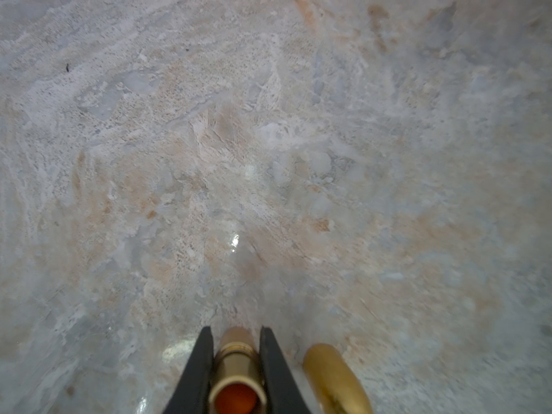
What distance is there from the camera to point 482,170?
5.74 inches

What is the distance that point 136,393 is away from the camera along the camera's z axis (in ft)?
0.359

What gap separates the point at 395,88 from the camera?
14.9 centimetres

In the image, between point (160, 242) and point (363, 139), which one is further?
point (363, 139)

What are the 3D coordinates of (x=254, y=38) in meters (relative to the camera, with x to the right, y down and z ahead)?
(-0.014, -0.100, 0.146)

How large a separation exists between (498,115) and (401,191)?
6.9cm

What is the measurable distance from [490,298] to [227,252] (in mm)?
135

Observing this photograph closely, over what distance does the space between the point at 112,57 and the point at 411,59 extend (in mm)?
186

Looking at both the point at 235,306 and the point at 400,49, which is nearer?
the point at 235,306

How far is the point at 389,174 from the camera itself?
0.462ft

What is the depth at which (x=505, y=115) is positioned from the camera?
15.2 centimetres

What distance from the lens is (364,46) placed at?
0.152m

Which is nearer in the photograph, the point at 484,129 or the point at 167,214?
the point at 167,214

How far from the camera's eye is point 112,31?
138 mm

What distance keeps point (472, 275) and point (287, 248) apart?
0.309 feet

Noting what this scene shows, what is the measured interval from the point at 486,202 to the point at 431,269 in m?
0.046

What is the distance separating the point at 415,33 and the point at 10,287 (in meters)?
0.277

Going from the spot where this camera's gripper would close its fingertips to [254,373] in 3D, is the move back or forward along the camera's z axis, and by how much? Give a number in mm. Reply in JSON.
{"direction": "back", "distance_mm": 25}

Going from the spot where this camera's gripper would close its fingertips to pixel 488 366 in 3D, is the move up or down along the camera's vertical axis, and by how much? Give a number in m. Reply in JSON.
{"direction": "down", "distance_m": 0.021}

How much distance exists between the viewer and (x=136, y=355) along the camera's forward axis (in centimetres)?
11.2

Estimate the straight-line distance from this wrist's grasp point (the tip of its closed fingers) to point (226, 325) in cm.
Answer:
2.9

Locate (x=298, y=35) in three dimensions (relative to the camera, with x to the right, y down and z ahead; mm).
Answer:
(13, -100, 149)

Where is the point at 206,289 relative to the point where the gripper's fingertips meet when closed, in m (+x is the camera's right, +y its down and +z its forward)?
(-0.023, -0.009, 0.027)

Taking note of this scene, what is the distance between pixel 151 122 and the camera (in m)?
0.132

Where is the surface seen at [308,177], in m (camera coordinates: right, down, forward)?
(0.017, -0.015, 0.136)
